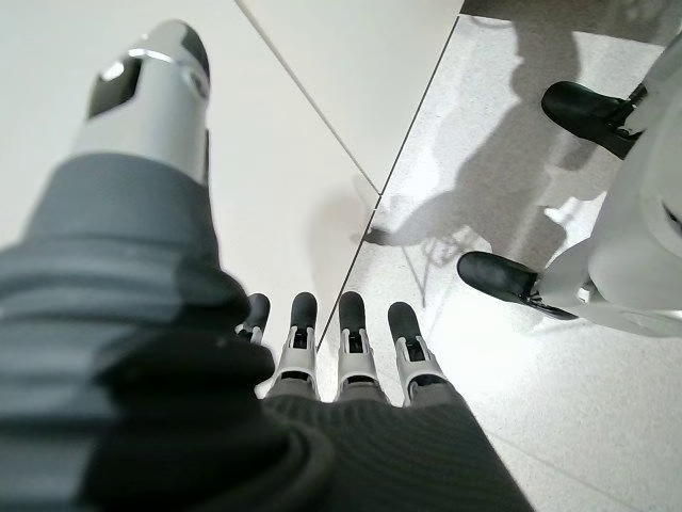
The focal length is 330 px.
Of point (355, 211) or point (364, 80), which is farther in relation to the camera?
point (355, 211)

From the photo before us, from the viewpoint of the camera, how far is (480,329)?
1.914 ft

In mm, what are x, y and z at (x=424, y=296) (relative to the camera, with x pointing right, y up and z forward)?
(194, -107, 611)

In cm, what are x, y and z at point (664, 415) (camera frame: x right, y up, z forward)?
(51.0, -26.2, 50.4)

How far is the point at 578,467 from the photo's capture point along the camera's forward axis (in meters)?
0.525

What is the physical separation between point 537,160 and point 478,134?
0.344 ft

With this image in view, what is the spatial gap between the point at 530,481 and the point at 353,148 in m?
0.584

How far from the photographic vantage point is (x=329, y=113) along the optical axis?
332 millimetres

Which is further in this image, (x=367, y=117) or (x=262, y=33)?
(x=367, y=117)

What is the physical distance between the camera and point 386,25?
1.193 ft

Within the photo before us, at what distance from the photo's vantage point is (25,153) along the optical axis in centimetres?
13.6

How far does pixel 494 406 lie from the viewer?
566 millimetres

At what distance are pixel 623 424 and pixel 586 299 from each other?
1.187 ft

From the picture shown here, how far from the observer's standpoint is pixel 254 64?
224mm

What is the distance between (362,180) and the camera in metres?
0.478

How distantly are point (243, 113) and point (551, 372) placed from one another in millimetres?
610

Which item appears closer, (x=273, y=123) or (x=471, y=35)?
(x=273, y=123)

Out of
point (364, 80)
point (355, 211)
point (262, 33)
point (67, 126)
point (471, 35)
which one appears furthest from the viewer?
point (471, 35)

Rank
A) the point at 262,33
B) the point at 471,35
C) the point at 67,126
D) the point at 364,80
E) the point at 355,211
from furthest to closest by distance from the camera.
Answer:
the point at 471,35
the point at 355,211
the point at 364,80
the point at 262,33
the point at 67,126

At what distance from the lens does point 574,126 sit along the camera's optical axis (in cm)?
56.2

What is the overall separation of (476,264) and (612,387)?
0.261m

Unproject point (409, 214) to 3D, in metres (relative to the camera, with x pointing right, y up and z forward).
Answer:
(0.174, 0.042, 0.633)

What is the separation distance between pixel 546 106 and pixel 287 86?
1.738 ft
